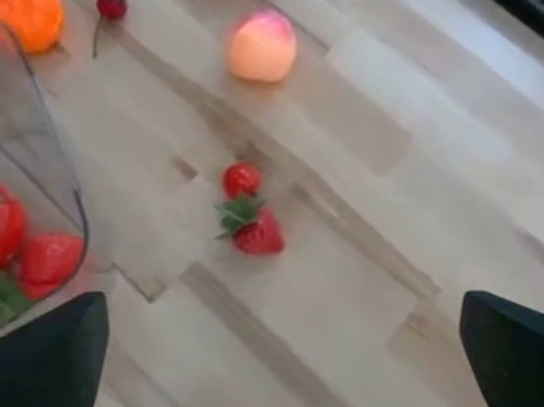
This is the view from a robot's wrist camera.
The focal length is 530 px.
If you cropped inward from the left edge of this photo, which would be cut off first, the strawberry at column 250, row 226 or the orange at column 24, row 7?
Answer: The orange
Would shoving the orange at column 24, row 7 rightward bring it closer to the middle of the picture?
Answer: Yes
